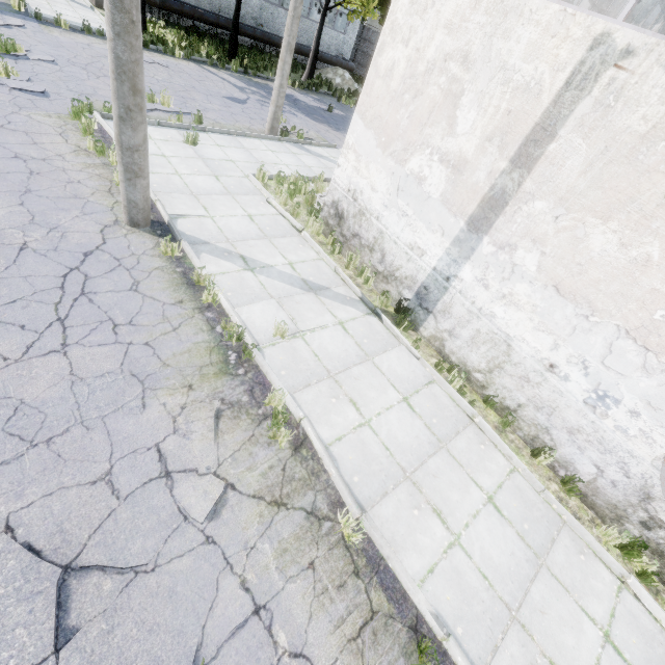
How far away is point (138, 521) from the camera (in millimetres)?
3555

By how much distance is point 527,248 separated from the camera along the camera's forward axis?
18.0ft

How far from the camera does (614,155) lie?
4.43 meters

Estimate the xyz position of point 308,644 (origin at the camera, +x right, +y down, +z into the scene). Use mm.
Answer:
(-247, 3156, 3361)

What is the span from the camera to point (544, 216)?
5.19m

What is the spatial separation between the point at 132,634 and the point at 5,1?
22.1m

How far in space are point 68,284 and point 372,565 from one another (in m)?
6.06

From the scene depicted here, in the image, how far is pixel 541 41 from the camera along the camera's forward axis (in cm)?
470

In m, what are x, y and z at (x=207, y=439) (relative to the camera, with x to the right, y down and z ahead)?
(-1.64, 1.39, 4.35)

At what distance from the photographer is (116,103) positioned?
5.27 m

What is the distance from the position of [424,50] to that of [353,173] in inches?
100

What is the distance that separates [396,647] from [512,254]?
5.68m

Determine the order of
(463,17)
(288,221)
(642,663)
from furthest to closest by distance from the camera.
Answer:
(288,221) > (463,17) > (642,663)

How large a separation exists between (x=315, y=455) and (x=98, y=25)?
2191 cm

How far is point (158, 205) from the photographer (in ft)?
24.1

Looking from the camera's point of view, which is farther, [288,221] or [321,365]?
[288,221]

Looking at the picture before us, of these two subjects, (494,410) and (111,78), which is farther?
(494,410)

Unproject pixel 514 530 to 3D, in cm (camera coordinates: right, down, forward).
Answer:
(275, 299, 502)

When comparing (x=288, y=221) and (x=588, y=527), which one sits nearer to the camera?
(x=588, y=527)

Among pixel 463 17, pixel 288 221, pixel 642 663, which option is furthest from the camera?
pixel 288 221

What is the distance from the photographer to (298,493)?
4328mm

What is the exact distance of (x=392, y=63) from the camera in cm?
643

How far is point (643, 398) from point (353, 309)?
5005 millimetres
